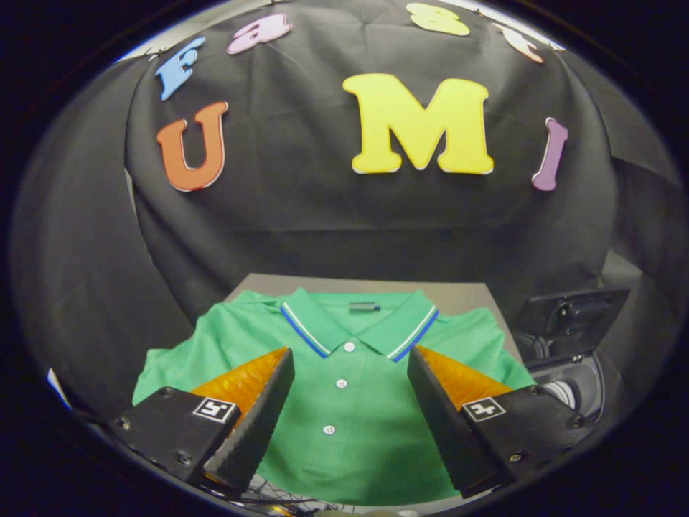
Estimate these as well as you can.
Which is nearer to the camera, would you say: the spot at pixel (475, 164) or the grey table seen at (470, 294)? grey table seen at (470, 294)
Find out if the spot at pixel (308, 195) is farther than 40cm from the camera Yes.
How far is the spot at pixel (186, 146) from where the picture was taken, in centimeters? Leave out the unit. 51.4
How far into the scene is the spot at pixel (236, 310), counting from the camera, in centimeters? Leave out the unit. 24.4
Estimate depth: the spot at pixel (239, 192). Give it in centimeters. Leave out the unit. 59.7
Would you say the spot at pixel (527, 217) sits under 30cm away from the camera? No.
